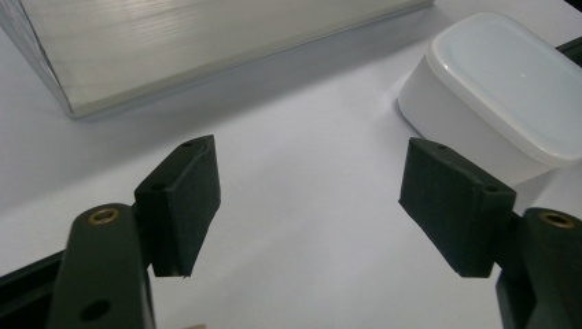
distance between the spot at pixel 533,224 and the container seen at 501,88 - 6.8 in
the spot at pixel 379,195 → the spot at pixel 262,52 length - 5.9 in
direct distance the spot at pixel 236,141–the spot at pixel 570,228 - 7.1 in
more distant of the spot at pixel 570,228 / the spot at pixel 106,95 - the spot at pixel 106,95
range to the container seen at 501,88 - 7.8 in
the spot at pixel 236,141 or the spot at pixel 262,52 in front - the spot at pixel 236,141
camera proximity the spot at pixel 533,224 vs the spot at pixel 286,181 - the spot at pixel 533,224
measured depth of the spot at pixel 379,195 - 8.5 in
